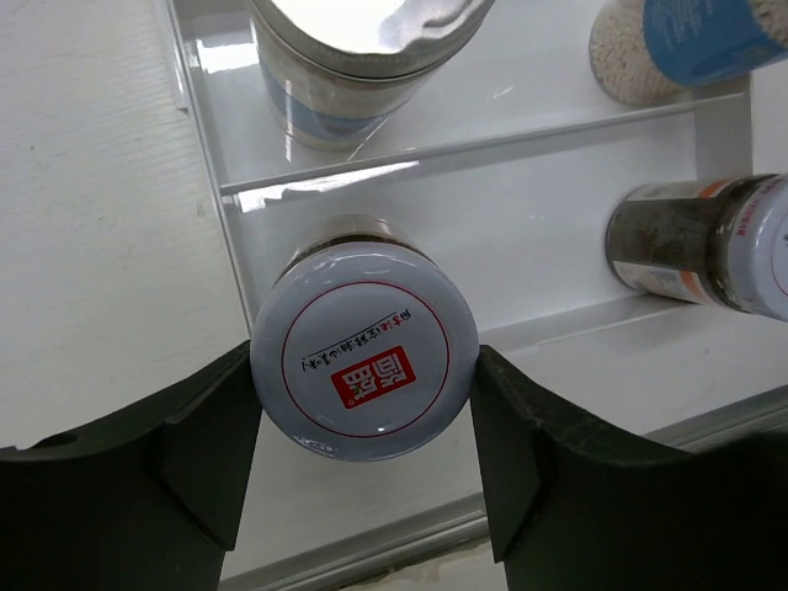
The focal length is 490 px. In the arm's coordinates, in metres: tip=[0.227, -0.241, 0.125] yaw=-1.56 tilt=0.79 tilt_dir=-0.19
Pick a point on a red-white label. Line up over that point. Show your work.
Red-white label: at (382, 374)
Where the gripper would land: (367, 354)
Gap right in the image ~ 0.000 m
Gap up in the image ~ 0.001 m
Image right, in the arm's axes = (cos(yaw), sin(yaw)) = (cos(-1.56), sin(-1.56)) = (0.011, -1.000)
Image up, in the arm's axes = (-sin(yaw), cos(yaw)) = (1.000, 0.011)
Move = gap right * image right + gap up * image up = 0.000 * (0.011, -1.000) + 0.001 * (1.000, 0.011) = (0.001, 0.000) m
New position = tip + move = (0.227, -0.241) + (0.001, 0.000) = (0.228, -0.241) m
Length of the move = sqrt(0.001**2 + 0.000**2) = 0.001 m
Lined up already (within 0.02 m)? 0.001 < 0.02, so yes
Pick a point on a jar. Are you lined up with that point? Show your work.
Jar: at (365, 337)
Where the gripper would land: (367, 354)
Gap right in the image ~ -0.005 m
Gap up in the image ~ 0.011 m
Image right, in the arm's axes = (cos(yaw), sin(yaw)) = (cos(-1.56), sin(-1.56)) = (0.011, -1.000)
Image up, in the arm's axes = (-sin(yaw), cos(yaw)) = (1.000, 0.011)
Move = gap right * image right + gap up * image up = -0.005 * (0.011, -1.000) + 0.011 * (1.000, 0.011) = (0.011, 0.005) m
New position = tip + move = (0.227, -0.241) + (0.011, 0.005) = (0.238, -0.236) m
Length of the move = sqrt(0.011**2 + 0.005**2) = 0.012 m
Lined up (within 0.02 m)? 0.012 < 0.02, so yes
